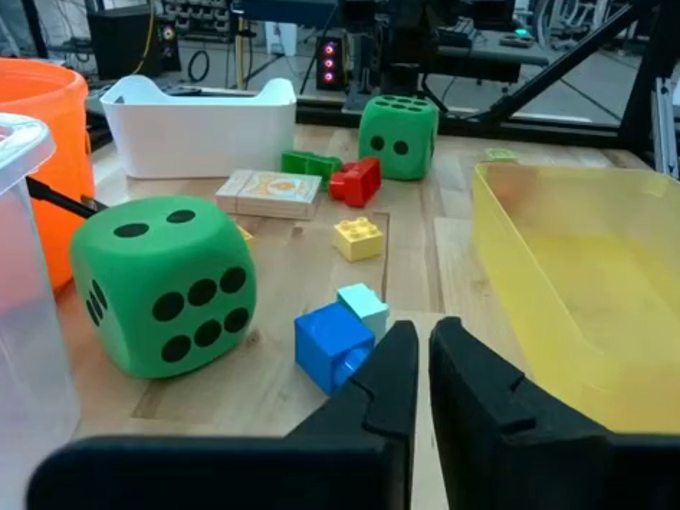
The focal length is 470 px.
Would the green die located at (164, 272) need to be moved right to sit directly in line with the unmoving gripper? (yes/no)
Yes
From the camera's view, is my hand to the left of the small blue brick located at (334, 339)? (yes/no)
No
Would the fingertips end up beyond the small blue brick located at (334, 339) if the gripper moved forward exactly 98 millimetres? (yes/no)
No
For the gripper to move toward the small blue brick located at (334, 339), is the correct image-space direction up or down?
down
